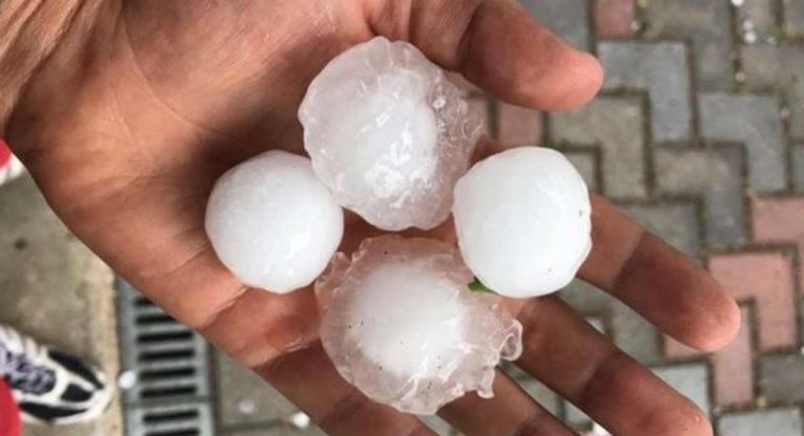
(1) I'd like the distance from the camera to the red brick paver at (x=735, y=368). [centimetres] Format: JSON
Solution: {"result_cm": 236.7}
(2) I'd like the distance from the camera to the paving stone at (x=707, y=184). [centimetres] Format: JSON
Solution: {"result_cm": 239.4}
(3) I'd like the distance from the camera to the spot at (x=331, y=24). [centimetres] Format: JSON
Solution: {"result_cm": 176.3}
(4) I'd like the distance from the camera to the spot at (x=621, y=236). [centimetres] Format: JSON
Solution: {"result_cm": 175.6}
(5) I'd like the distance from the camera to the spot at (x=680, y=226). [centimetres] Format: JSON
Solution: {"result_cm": 237.2}
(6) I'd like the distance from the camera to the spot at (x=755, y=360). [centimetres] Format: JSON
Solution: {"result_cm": 238.2}
